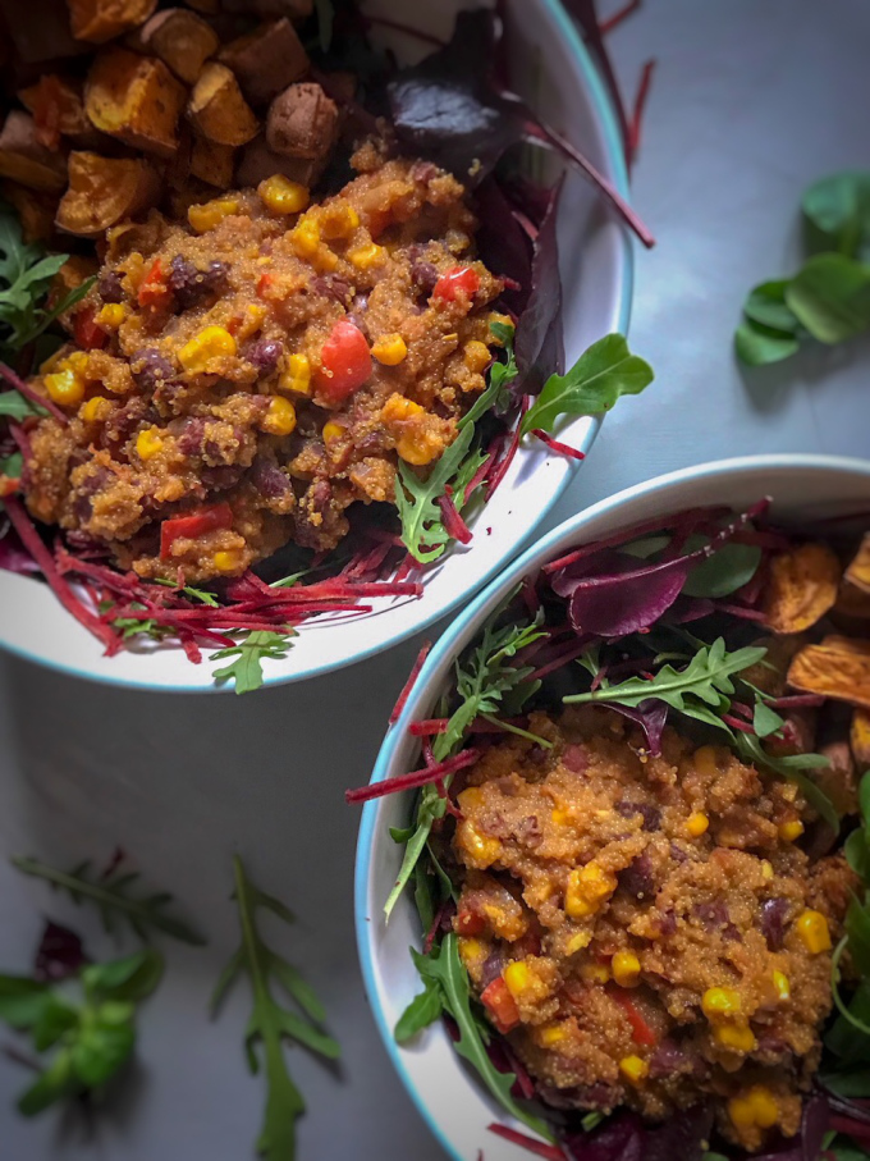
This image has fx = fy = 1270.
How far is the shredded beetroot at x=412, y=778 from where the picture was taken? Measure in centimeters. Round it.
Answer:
about 32 centimeters
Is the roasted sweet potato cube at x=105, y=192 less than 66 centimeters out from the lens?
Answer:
yes
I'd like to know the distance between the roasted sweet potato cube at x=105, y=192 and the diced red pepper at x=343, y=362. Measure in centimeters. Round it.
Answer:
about 8 centimeters
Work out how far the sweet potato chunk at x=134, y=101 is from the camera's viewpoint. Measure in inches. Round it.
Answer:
about 13 inches
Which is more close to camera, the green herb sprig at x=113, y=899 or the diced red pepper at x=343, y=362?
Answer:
the diced red pepper
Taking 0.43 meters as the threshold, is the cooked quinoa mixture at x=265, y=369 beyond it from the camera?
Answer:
no
